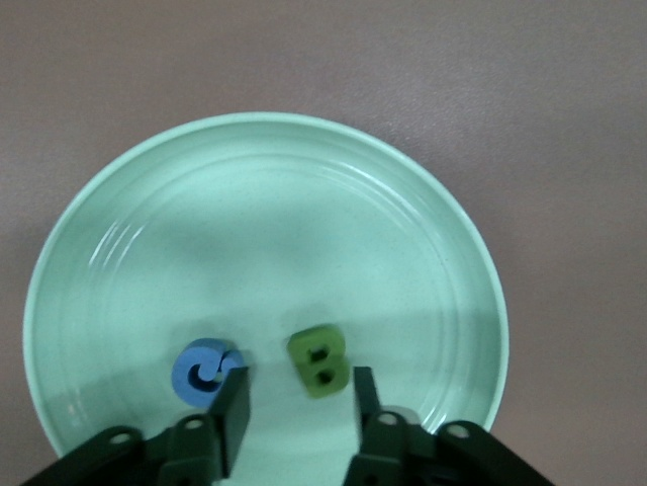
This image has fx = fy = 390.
[request] If the round blue letter at (205, 372) and the green block letter at (319, 361) got mixed up and traded places, where would the green block letter at (319, 361) sit relative to the round blue letter at (205, 372) afterward, left or right?
[reply] left
[request] Suppose wrapping paper unrolled sideways across the frame reached the green block letter at (319, 361) first and the round blue letter at (205, 372) second. Which edge, right or left, did it start at?
[reply] right
